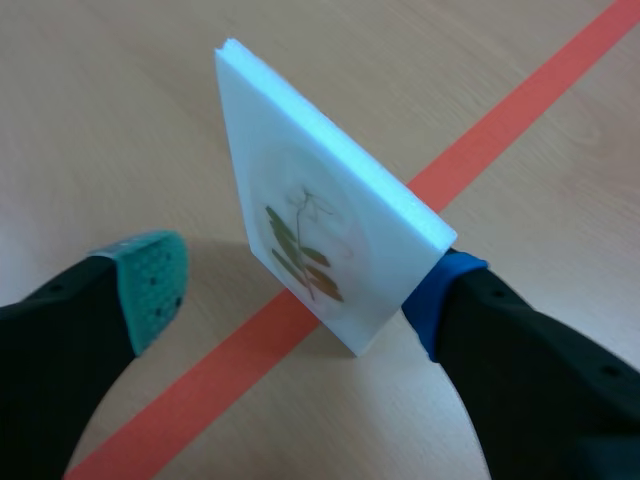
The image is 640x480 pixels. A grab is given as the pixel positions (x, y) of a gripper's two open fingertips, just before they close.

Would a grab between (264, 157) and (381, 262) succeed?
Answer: No

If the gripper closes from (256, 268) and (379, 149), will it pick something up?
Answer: Yes

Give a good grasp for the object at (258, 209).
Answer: [[196, 122], [465, 307]]

